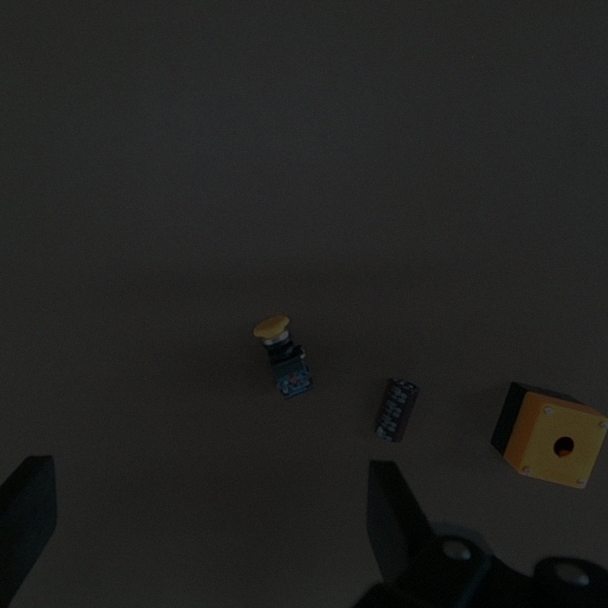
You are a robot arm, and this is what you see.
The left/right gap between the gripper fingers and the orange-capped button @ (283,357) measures 46 millimetres to the right.
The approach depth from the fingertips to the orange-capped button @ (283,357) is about 374 millimetres.
